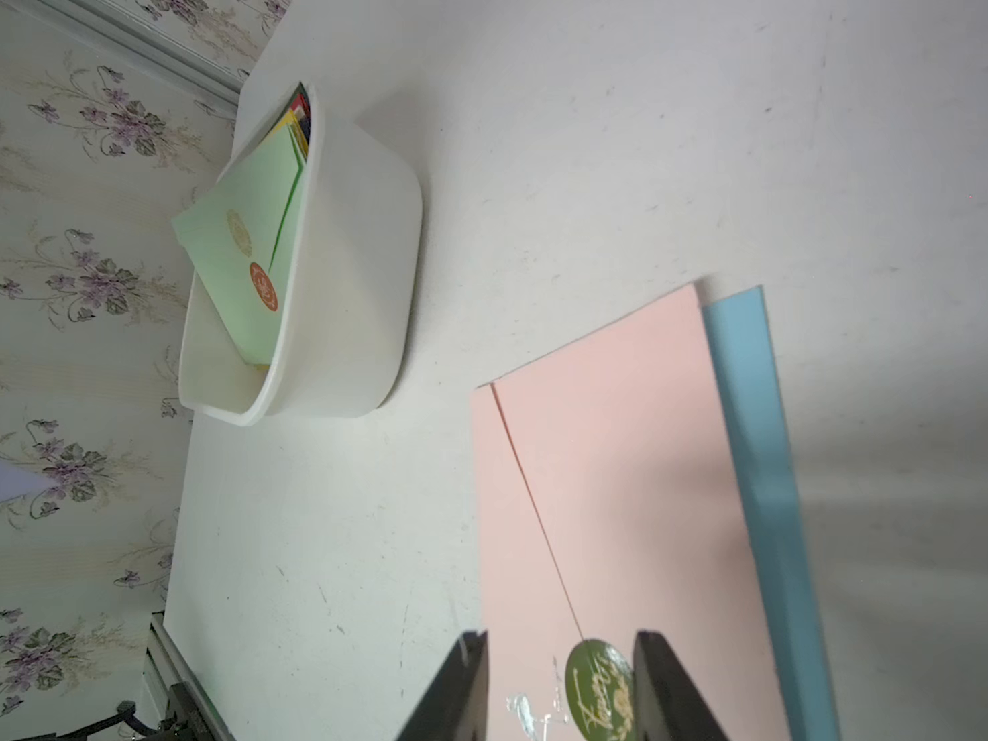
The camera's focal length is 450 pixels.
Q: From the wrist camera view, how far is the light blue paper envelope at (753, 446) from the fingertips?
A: Distance is 7.2 cm.
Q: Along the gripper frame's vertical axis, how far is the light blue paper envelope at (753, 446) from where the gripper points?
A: Shift 2.3 cm up.
